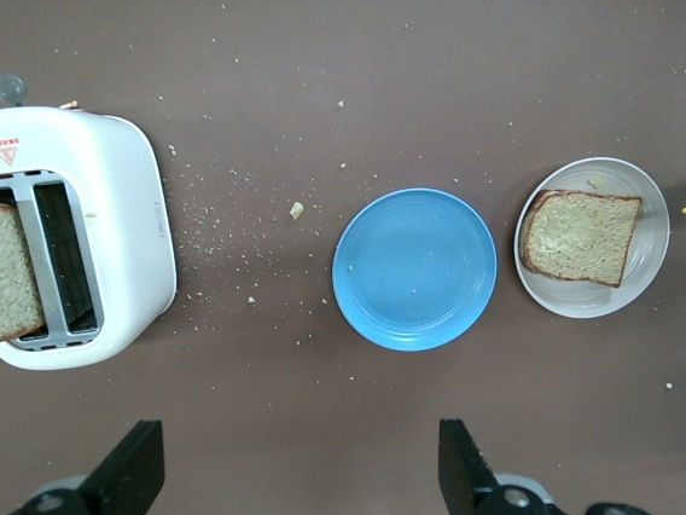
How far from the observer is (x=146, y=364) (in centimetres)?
57.1

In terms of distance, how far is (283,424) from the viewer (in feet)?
1.984

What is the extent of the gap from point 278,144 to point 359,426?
37.2 cm

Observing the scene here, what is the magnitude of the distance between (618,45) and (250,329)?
0.554 m

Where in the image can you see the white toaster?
(123,224)

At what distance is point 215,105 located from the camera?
52.0cm

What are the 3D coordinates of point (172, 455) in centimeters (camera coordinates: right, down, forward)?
(-22.1, 25.5, 59.8)

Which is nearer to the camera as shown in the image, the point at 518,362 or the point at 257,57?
the point at 257,57

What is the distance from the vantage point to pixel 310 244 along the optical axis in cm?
56.2

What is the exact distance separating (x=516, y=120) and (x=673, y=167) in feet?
0.704

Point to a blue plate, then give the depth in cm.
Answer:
(416,268), 57.5 cm

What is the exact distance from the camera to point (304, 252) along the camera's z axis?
0.563 meters

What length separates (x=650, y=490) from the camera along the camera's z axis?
67.9 centimetres

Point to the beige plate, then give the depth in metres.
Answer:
(656, 236), 0.584 metres

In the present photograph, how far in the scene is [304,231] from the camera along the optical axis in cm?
55.8

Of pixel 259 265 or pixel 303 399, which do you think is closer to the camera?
pixel 259 265

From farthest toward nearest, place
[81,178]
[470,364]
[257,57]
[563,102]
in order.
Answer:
[470,364] → [563,102] → [257,57] → [81,178]

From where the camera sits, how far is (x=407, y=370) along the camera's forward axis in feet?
1.989

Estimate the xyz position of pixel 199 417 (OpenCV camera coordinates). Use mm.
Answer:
(-183, 204, 592)

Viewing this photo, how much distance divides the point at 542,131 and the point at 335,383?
40.2cm
